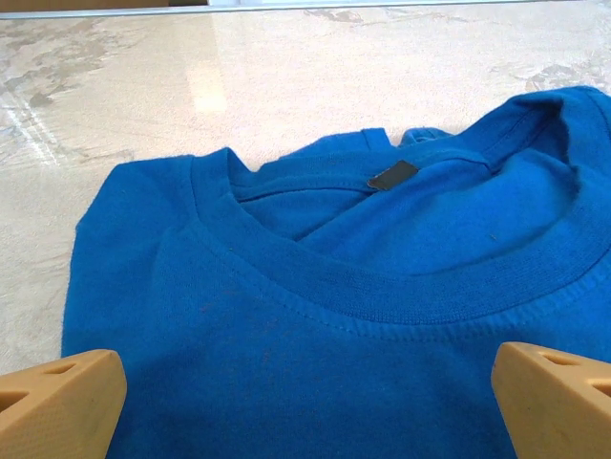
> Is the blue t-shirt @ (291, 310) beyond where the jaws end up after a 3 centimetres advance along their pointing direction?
No
